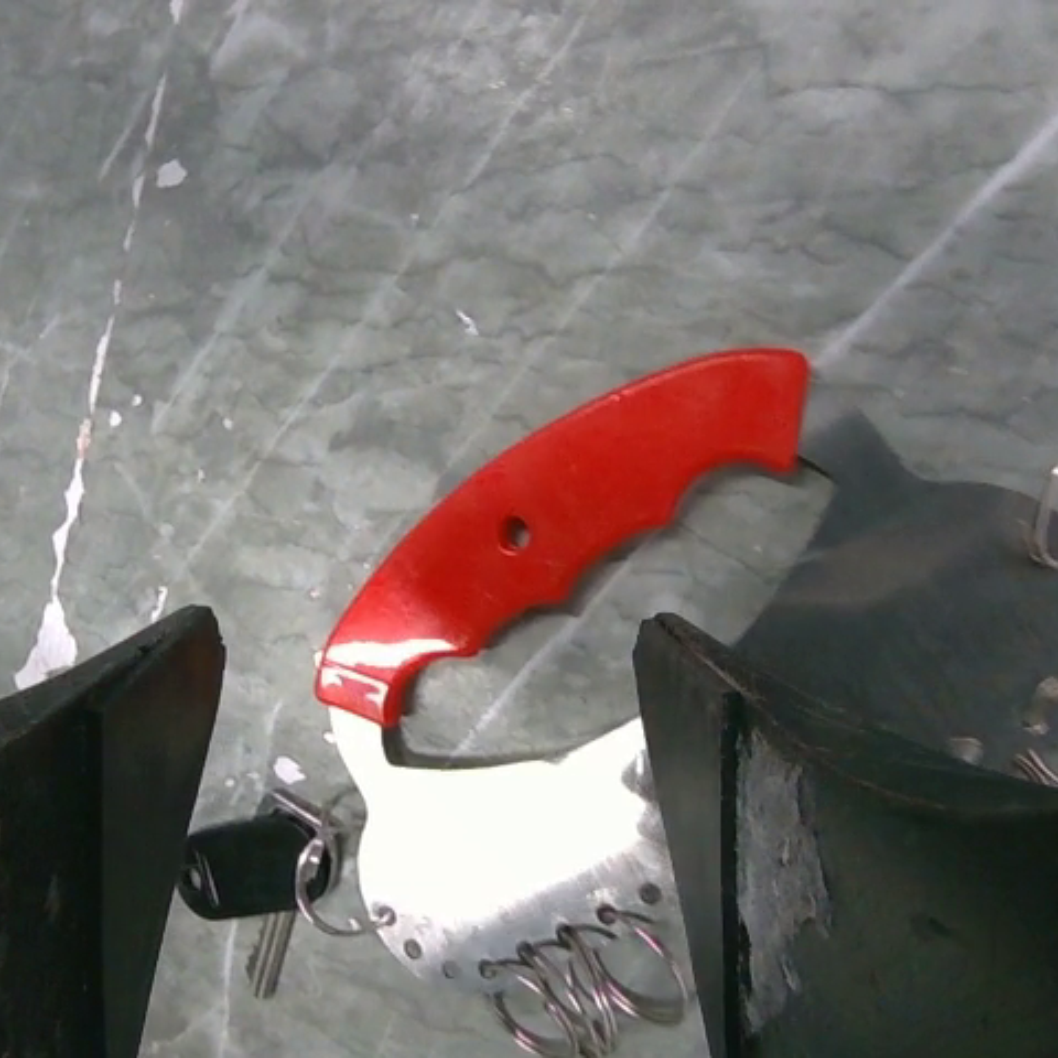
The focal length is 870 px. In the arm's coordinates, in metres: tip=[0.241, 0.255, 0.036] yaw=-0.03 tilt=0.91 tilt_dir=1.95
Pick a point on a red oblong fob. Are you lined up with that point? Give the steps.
Red oblong fob: at (594, 479)
Where the gripper would land if lowered vertically: (494, 603)
Gap right in the picture ≈ 0.020 m
Gap up in the picture ≈ 0.025 m
Picture right, in the arm's axes = (cos(yaw), sin(yaw)) = (cos(-0.03), sin(-0.03)) = (1.000, -0.030)
Picture up, in the arm's axes = (-sin(yaw), cos(yaw)) = (0.030, 1.000)
Move = gap right × picture right + gap up × picture up = 0.020 × (1.000, -0.030) + 0.025 × (0.030, 1.000) = (0.021, 0.024) m
Goal = tip + move = (0.241, 0.255) + (0.021, 0.024) = (0.262, 0.279) m
Length of the move = √(0.021² + 0.024²) = 0.032 m
Lined up (within 0.02 m)? 0.032 ≥ 0.02, so no
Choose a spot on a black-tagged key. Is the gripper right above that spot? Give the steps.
Black-tagged key: at (241, 860)
Where the gripper would land if lowered vertically: (494, 603)
Gap right in the picture ≈ -0.066 m
Gap up in the picture ≈ -0.068 m
Picture right, in the arm's axes = (cos(yaw), sin(yaw)) = (cos(-0.03), sin(-0.03)) = (1.000, -0.030)
Picture up, in the arm's axes = (-sin(yaw), cos(yaw)) = (0.030, 1.000)
Move = gap right × picture right + gap up × picture up = -0.066 × (1.000, -0.030) + (-0.068) × (0.030, 1.000) = (-0.068, -0.066) m
Goal = tip + move = (0.241, 0.255) + (-0.068, -0.066) = (0.173, 0.189) m
Length of the move = √((-0.068)² + (-0.066)²) = 0.095 m
Lined up (within 0.02 m)? 0.095 ≥ 0.02, so no
